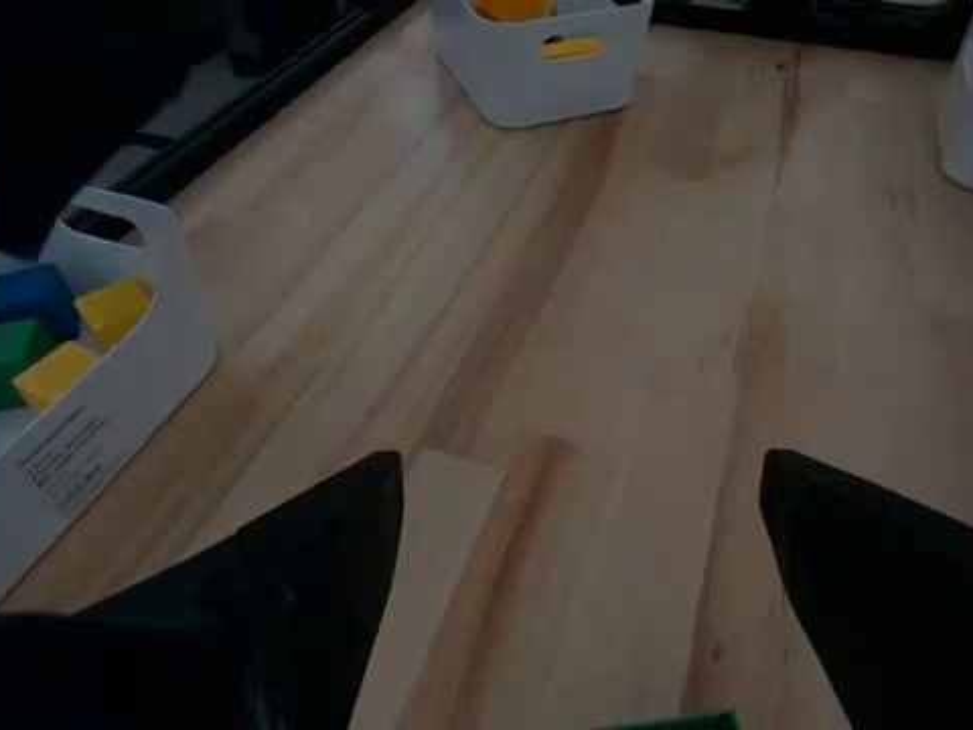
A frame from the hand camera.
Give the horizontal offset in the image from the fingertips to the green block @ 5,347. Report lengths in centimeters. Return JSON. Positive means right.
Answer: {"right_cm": -25.1}
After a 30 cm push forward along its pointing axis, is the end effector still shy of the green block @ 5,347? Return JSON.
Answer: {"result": false}
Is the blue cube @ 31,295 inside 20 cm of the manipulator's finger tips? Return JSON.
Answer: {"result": false}
